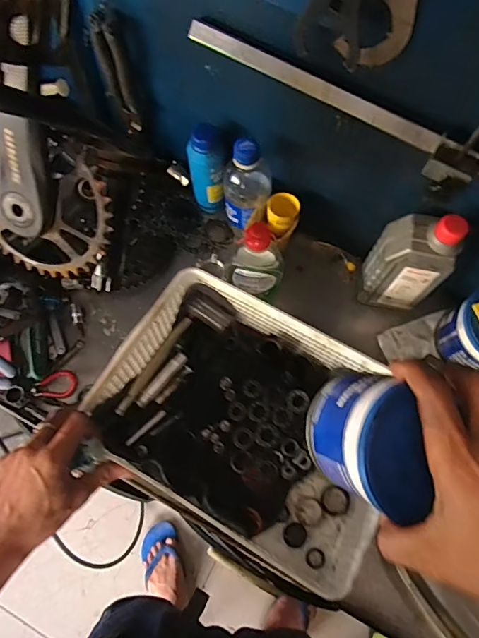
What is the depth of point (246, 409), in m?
0.501
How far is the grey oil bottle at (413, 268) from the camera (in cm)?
56.6
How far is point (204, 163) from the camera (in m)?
0.598
